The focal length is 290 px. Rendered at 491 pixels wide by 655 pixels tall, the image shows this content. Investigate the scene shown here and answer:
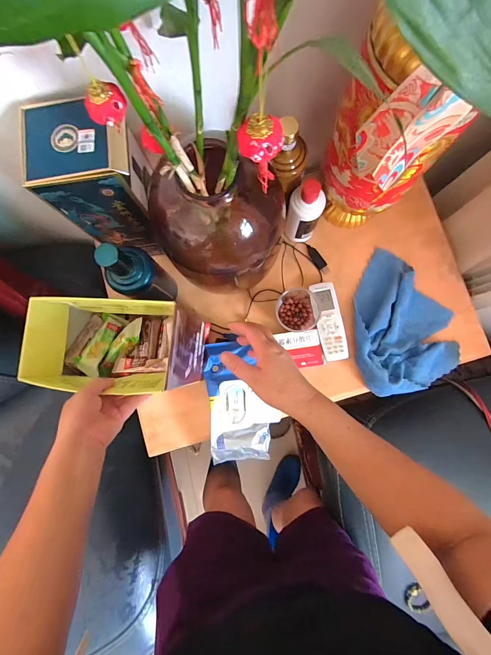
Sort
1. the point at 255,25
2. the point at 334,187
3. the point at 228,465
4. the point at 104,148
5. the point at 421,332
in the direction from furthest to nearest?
1. the point at 228,465
2. the point at 421,332
3. the point at 334,187
4. the point at 104,148
5. the point at 255,25

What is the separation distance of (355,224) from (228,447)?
0.525m

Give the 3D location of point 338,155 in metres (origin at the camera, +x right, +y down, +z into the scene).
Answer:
(0.142, -0.263, 0.445)

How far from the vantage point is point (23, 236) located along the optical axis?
613 millimetres

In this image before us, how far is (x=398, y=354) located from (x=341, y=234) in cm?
27.3

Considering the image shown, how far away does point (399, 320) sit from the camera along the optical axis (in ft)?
1.915

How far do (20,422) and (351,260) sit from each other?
801 millimetres

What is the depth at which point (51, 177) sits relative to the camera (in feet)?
1.179

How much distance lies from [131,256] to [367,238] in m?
0.477

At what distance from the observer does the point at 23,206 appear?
578 millimetres

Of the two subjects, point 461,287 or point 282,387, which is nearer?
point 282,387

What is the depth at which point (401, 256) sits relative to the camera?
614 millimetres

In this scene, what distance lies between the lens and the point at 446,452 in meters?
0.629

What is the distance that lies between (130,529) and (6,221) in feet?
2.278

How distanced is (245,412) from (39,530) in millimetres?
337

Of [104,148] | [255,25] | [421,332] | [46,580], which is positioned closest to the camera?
[255,25]

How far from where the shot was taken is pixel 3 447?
0.624m

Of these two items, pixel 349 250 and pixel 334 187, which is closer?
pixel 334 187

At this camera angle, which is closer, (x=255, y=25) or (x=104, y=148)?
(x=255, y=25)

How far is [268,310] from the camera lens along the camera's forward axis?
2.003 ft

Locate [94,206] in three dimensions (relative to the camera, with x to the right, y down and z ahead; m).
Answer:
(-0.218, -0.175, 0.419)

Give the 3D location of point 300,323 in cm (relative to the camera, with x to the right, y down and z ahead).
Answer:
(11.0, -0.9, 58.1)

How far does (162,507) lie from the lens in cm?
71.9
